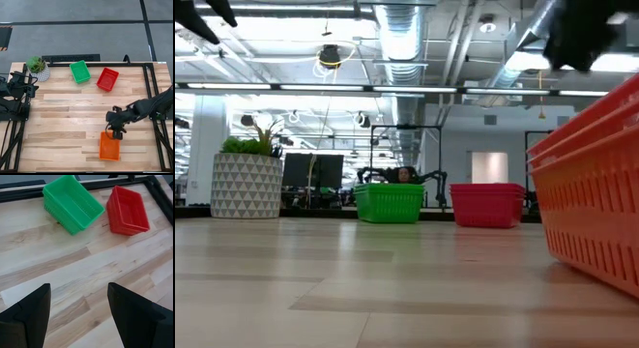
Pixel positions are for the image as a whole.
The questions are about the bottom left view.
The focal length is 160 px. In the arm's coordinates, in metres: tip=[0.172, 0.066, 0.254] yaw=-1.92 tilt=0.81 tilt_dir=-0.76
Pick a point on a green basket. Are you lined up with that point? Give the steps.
Green basket: at (72, 201)
Spot straight below the gripper: (22, 314)
Error right in the image ≈ 0.123 m
Error up in the image ≈ 0.347 m
Image right, in the arm's axes = (cos(yaw), sin(yaw)) = (cos(-1.92), sin(-1.92)) = (-0.342, -0.940)
Image up, in the arm's axes = (-sin(yaw), cos(yaw)) = (0.940, -0.342)
Move = error right × image right + error up × image up = 0.123 × (-0.342, -0.940) + 0.347 × (0.940, -0.342) = (0.284, -0.234) m
Target = tip + move = (0.172, 0.066) + (0.284, -0.234) = (0.456, -0.168) m
Distance to move = √(0.284² + (-0.234)²) = 0.368 m
Lined up (within 0.02 m)? 0.368 ≥ 0.02, so no
